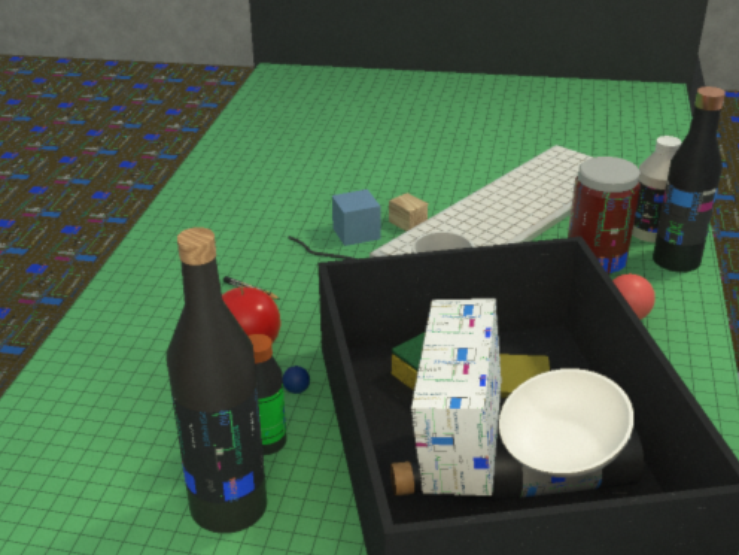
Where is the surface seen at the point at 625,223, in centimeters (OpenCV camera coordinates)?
(31.4, -6.7, 122.8)

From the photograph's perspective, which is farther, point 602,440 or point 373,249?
point 373,249

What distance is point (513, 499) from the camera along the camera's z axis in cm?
93.5

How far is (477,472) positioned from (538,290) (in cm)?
34.7

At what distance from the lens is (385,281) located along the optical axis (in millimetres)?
1094

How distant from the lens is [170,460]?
3.218 feet

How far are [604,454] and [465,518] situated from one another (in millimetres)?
183

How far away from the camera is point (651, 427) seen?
95.6 centimetres

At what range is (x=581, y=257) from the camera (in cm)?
109.9

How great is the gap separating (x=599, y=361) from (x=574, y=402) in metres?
0.16

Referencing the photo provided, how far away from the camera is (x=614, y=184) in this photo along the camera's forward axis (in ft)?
3.92

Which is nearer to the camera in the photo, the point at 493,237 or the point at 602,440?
the point at 602,440

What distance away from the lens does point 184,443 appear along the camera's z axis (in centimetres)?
85.4

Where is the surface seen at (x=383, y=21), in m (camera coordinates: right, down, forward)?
(0.025, -0.477, 1.835)

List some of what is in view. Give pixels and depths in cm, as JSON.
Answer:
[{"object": "block", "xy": [407, 211], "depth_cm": 134.7}, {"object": "ball", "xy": [295, 379], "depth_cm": 105.1}, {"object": "bowl", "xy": [566, 422], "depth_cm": 91.8}, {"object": "jar", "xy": [605, 208], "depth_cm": 121.1}]

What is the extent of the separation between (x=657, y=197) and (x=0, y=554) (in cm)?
91.0

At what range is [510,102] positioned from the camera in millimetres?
1741
